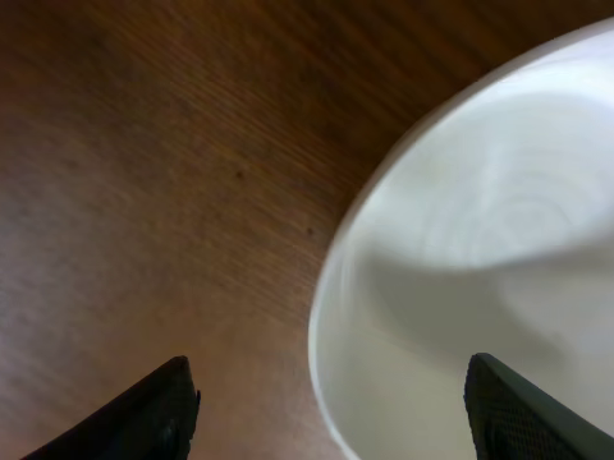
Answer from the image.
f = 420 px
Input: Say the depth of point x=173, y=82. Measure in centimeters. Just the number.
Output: 10.9
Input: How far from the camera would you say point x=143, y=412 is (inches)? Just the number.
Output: 2.9
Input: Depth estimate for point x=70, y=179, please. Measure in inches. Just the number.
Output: 4.8
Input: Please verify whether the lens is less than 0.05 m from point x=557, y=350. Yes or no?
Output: No.
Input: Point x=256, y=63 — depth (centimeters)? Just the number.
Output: 10.5
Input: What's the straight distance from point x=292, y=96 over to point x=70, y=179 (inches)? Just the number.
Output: 2.6
